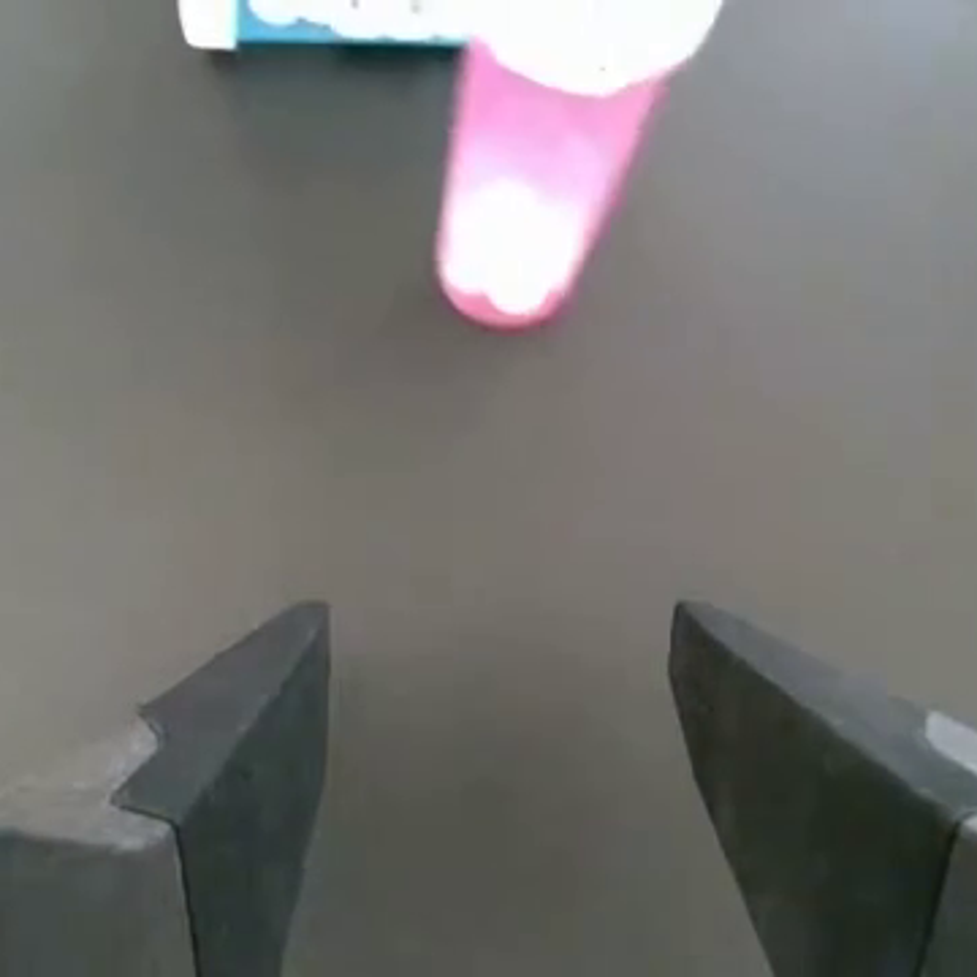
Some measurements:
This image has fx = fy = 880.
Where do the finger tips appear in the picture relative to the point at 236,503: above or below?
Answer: Below.
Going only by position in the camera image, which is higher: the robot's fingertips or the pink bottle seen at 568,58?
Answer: The pink bottle seen at 568,58.
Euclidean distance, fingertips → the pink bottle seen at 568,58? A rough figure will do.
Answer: 7 centimetres.
